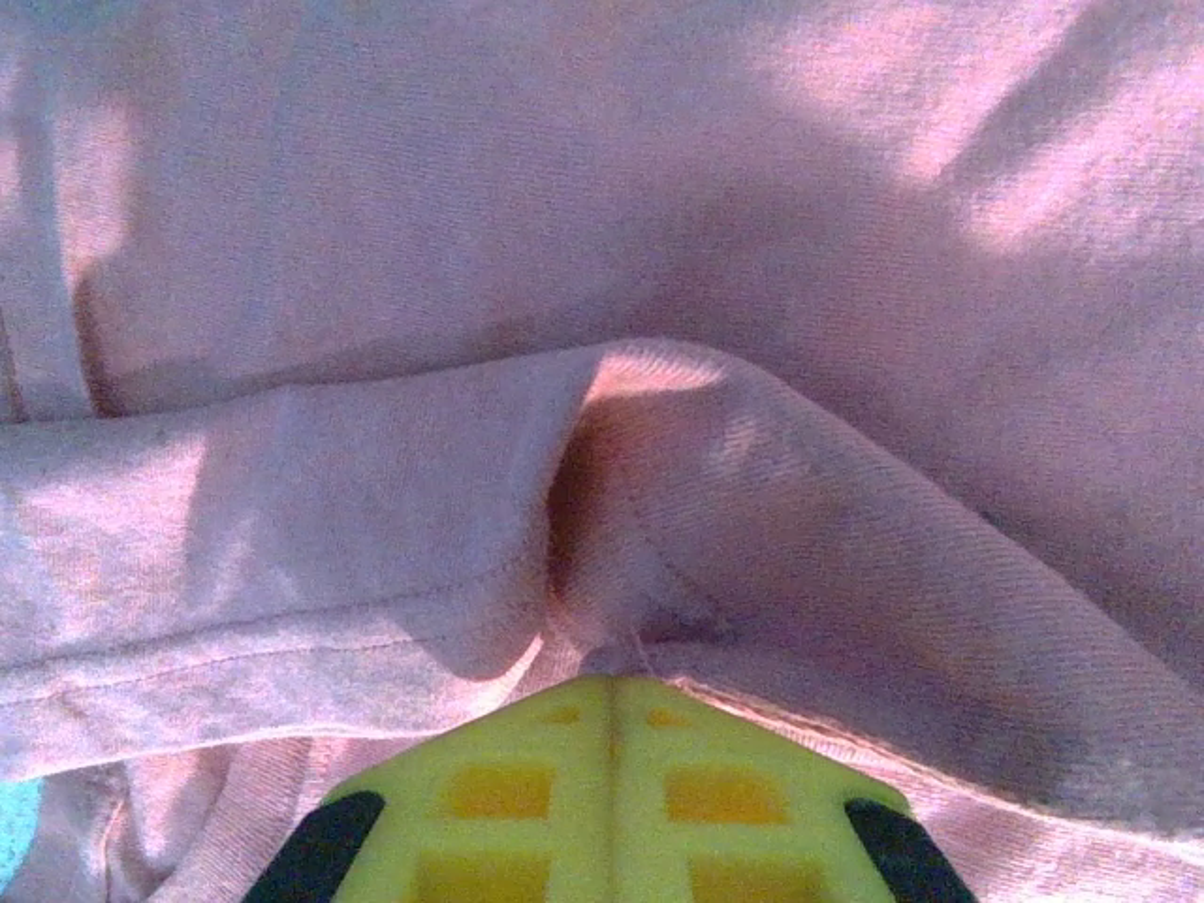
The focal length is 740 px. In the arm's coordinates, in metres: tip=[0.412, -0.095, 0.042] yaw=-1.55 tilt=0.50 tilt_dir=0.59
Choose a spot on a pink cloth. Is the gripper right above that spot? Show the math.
Pink cloth: pixel (753, 283)
Going straight down, the gripper lands at: (661, 650)
Gap right in the image ≈ 0.014 m
Gap up in the image ≈ 0.059 m
Image right, in the arm's axes = (cos(yaw), sin(yaw)) = (cos(-1.55), sin(-1.55)) = (0.021, -1.000)
Image up, in the arm's axes = (-sin(yaw), cos(yaw)) = (1.000, 0.021)
Move = gap right × image right + gap up × image up = 0.014 × (0.021, -1.000) + 0.059 × (1.000, 0.021) = (0.059, -0.013) m
Goal = tip + move = (0.412, -0.095) + (0.059, -0.013) = (0.471, -0.108) m
Distance to move = √(0.059² + (-0.013)²) = 0.060 m
Lined up (within 0.02 m)? 0.060 ≥ 0.02, so no
